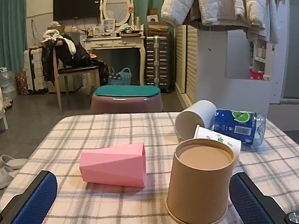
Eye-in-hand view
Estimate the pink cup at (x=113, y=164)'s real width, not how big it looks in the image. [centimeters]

About 5.9 cm.

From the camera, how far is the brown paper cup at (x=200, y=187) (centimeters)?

About 21.6 cm.

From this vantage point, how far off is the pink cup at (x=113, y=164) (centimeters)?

About 29.2 cm.

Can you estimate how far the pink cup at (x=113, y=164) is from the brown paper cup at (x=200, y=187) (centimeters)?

About 13.0 cm.

